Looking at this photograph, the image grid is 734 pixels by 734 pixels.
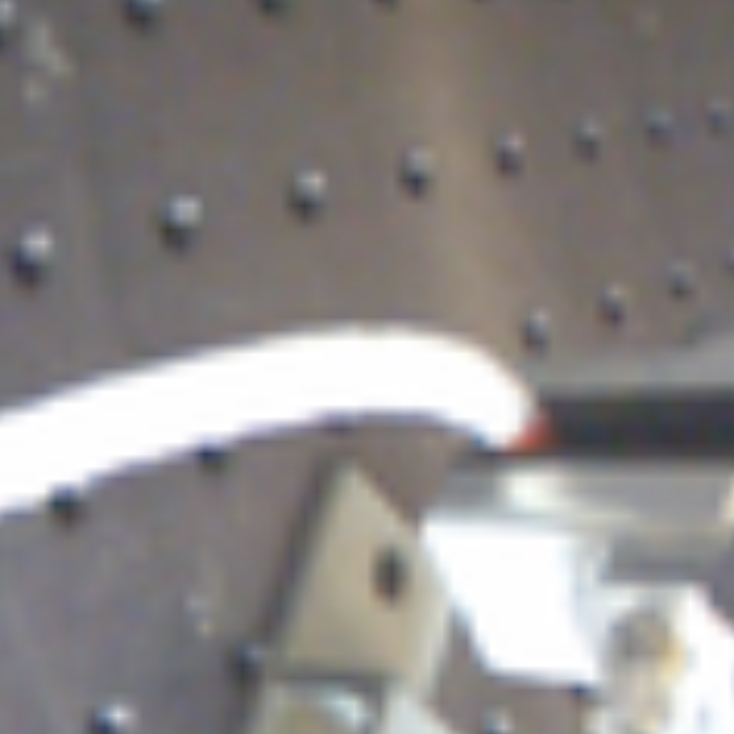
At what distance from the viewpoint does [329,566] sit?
8.00 inches

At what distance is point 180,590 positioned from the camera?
0.19 m

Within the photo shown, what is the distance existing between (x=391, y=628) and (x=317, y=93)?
66 mm

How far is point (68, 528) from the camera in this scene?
0.18 m

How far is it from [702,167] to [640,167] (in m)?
0.03

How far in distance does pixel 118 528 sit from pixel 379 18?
3.28 inches

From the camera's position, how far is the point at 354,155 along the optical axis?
21.7 cm

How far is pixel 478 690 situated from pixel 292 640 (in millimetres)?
46

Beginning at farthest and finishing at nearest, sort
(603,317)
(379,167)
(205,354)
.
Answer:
(603,317) > (379,167) > (205,354)

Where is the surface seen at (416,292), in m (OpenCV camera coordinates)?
(0.008, -0.009, 0.225)

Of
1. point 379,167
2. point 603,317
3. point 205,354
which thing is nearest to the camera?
point 205,354

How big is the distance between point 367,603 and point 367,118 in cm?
6.0

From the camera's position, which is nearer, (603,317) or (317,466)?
(317,466)

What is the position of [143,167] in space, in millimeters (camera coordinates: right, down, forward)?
(-32, -22, 189)

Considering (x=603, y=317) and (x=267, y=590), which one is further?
(x=603, y=317)

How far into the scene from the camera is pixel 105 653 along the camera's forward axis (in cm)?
17.9

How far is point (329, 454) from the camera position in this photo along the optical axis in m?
0.21

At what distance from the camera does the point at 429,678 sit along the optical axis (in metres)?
0.22

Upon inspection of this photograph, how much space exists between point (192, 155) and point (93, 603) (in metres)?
0.05

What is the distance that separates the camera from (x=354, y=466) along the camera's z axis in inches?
8.34

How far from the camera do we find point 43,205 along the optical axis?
0.18 metres

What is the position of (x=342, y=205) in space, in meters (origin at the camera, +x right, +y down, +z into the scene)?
(-0.004, -0.020, 0.214)
